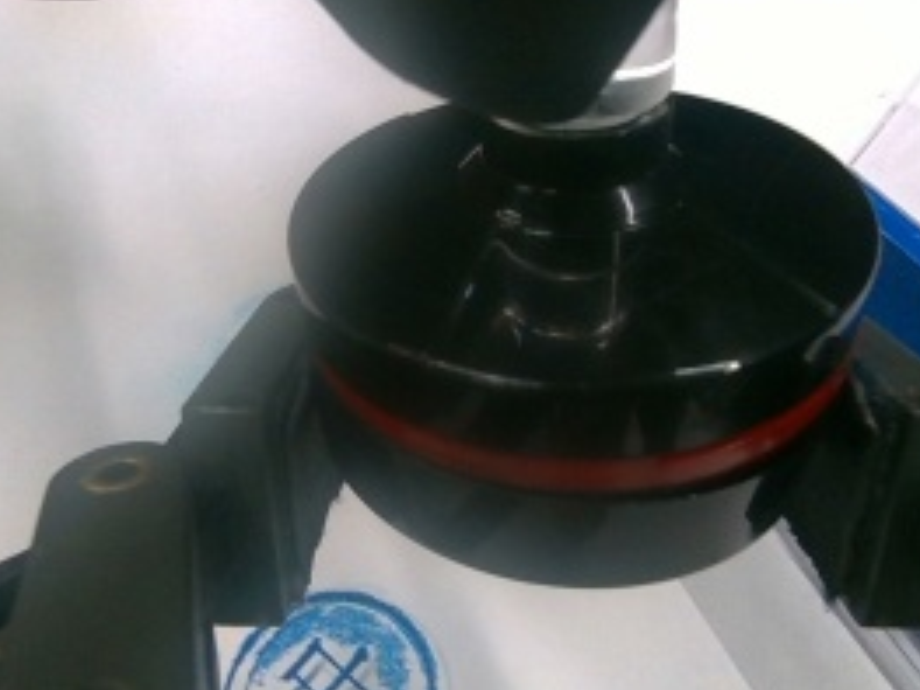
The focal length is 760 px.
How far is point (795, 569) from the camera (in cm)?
16.5
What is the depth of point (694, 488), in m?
0.067
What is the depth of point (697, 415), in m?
0.064
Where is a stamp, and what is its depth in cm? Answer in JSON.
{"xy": [334, 670], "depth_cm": 14.7}
